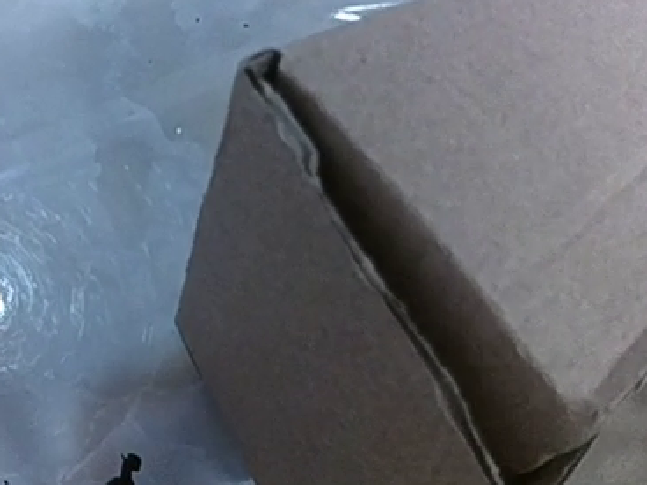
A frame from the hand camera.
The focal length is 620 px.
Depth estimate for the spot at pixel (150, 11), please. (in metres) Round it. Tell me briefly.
The spot at pixel (150, 11) sits 0.15 m from the camera.
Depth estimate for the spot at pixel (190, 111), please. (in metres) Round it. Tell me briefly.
The spot at pixel (190, 111) sits 0.15 m from the camera.
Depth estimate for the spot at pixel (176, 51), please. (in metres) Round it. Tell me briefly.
The spot at pixel (176, 51) sits 0.16 m from the camera.
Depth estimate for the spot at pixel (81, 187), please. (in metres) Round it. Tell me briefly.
The spot at pixel (81, 187) sits 0.14 m from the camera.
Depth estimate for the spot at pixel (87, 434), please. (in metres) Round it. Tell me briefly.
The spot at pixel (87, 434) sits 0.13 m from the camera.
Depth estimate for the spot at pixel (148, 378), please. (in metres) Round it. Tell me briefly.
The spot at pixel (148, 378) sits 0.14 m from the camera.
